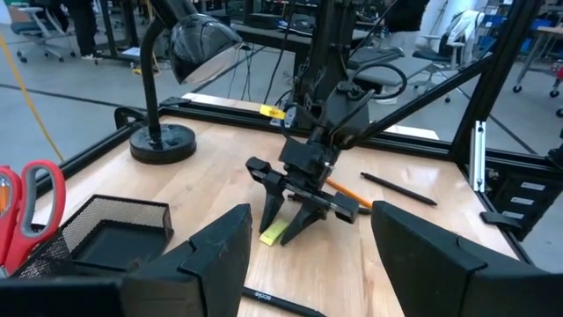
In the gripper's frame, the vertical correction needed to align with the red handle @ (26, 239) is 94 mm down.
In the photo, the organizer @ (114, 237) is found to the left of the gripper.
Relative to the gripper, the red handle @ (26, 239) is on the left.
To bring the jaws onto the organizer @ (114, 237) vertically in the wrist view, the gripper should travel 170 mm down.
